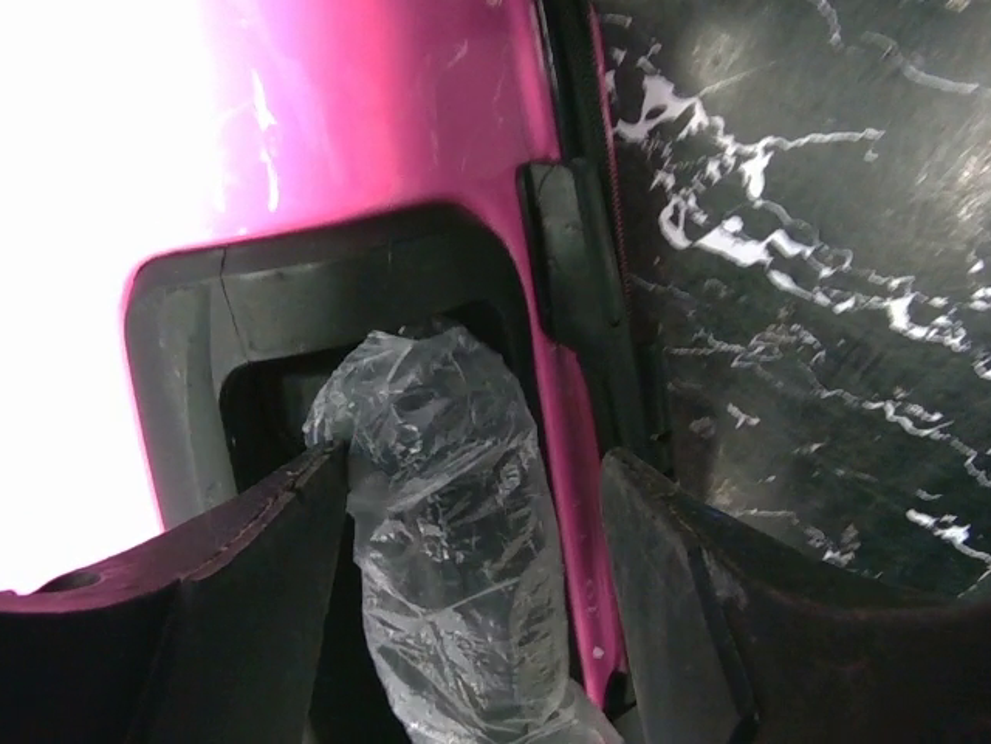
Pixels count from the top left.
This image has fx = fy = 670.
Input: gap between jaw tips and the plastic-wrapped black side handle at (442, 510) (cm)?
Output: ~1.7cm
